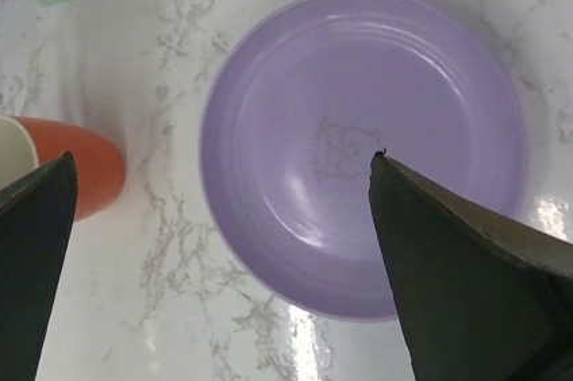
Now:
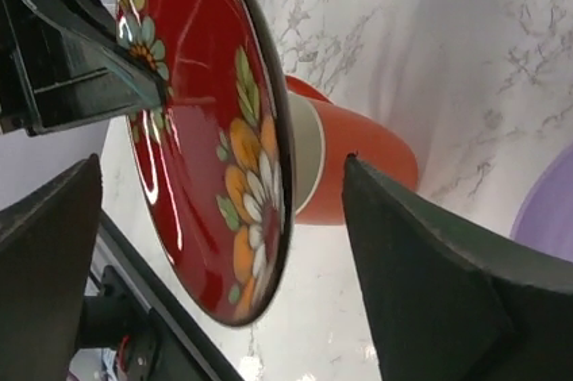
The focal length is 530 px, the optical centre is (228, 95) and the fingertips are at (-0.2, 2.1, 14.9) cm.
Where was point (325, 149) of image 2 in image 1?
[37, 149]
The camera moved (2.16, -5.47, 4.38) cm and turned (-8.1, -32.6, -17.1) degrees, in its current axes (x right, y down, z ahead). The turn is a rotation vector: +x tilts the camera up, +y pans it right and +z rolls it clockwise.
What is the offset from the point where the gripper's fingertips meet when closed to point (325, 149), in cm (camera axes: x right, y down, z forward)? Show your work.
Match in image 1: (37, 149)
Lens distortion: small
Corrected for the turn = (37, 149) rotated by (8.1, 32.6, 17.1) degrees = (348, 61)
Shift in y = 61 - 149 = -88 px
Pixels from centre = 61 - 95 = -34 px
Depth = (focal length * move down - pixels from centre * move ahead) / shift = (530 * (-5.47) - (-34) * 4.38) / (-88) = (-2899.1 - (-148.92)) / (-88) = -2750.18 / (-88) = 31.3 cm
Right of the camera = (x - centre x) * depth / focal length = (325 - 228) * 31.3 / 530 = 5.7 cm
Down from the camera = (y - centre y) * depth / focal length = (149 - 95) * 31.3 / 530 = 3.2 cm
Offset = (right, down, depth) - fingertips = (5.7, 3.2, 31.3) - (-0.2, 2.1, 14.9) = (5.9, 1.1, 16.4) cm
Between the fingers? no
